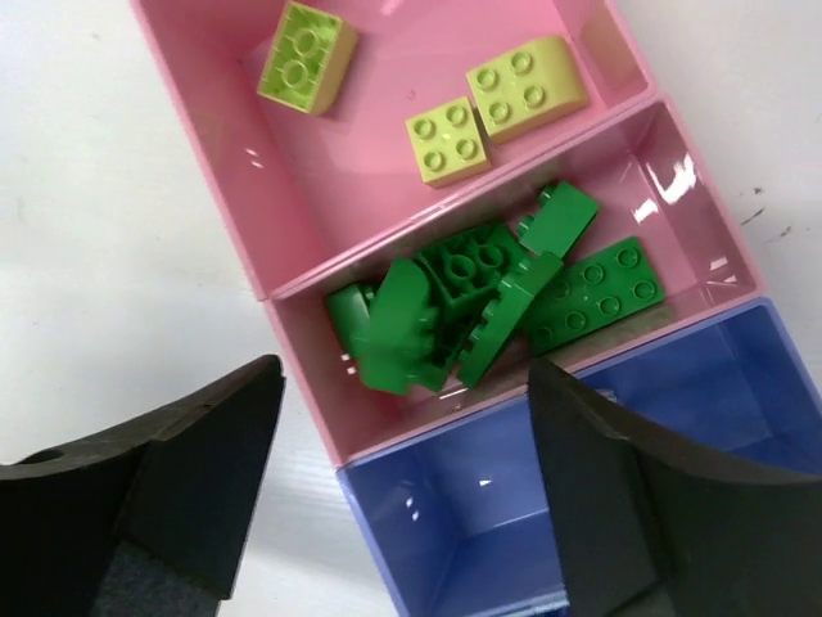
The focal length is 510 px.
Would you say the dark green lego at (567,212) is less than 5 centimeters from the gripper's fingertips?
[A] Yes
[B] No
B

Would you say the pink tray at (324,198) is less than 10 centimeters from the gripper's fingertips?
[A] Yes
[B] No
B

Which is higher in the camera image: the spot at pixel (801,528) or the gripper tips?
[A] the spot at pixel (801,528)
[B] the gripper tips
B

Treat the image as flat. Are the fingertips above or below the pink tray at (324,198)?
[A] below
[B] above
A

